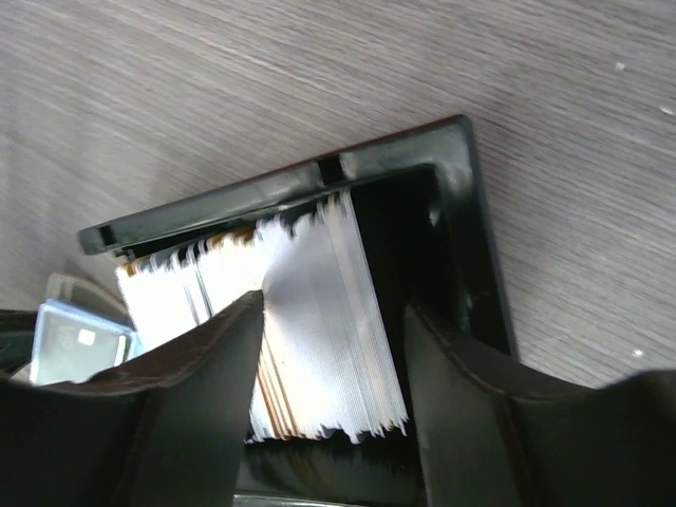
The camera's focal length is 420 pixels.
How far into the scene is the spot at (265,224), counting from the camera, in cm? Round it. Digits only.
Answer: 15
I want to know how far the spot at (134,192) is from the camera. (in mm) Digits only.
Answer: 239
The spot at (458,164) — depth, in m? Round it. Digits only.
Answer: 0.11
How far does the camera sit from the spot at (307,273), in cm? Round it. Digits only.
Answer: 14
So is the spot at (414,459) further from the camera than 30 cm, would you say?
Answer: No.
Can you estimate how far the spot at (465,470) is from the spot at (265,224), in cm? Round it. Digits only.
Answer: 10
